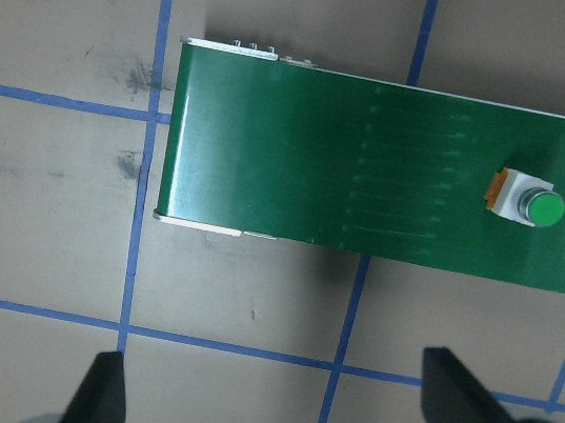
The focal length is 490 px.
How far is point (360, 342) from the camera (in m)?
0.526
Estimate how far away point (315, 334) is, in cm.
52.7
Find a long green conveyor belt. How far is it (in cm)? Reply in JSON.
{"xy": [289, 152], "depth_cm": 41.1}
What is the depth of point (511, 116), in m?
0.395
